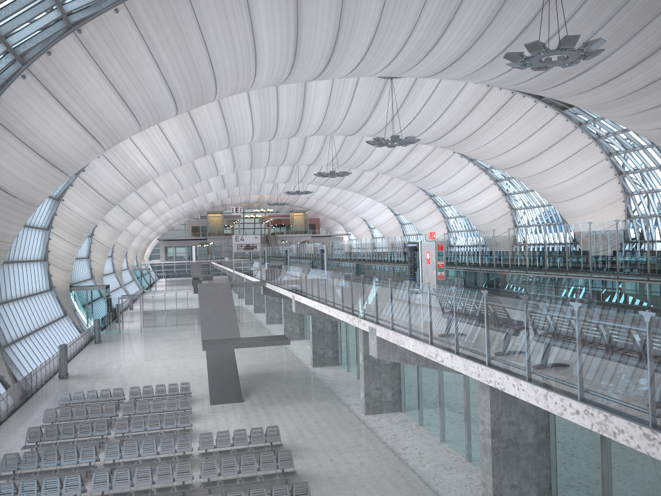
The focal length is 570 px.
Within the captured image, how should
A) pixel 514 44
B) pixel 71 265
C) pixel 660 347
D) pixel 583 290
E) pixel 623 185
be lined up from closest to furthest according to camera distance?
1. pixel 660 347
2. pixel 583 290
3. pixel 514 44
4. pixel 71 265
5. pixel 623 185

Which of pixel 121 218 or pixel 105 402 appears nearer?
pixel 105 402

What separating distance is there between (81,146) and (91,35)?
604cm

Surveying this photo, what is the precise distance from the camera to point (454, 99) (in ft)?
150

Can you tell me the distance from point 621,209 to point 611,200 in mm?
1270

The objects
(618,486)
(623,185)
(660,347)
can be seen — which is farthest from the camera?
(623,185)

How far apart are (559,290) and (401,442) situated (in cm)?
882

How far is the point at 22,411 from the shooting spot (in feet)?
81.9

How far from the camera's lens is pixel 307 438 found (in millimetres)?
20204

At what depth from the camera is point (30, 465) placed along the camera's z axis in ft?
57.3

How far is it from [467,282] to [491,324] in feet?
35.6

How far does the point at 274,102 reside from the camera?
1683 inches

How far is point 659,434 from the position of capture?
5086 mm

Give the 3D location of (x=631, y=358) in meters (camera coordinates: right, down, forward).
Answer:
(2.82, 1.04, 5.36)

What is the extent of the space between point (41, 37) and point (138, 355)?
22664 millimetres

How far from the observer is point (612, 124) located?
45197 mm

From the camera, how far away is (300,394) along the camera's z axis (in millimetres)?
26316

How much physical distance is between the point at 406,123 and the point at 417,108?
240 cm

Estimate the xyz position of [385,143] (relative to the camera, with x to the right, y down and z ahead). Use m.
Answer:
(3.95, -7.60, 41.50)

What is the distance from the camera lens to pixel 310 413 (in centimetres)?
2328

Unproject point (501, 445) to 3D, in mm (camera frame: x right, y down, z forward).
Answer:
(4017, 4655, 13468)

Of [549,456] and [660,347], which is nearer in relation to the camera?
[660,347]

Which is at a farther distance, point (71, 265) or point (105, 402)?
point (71, 265)
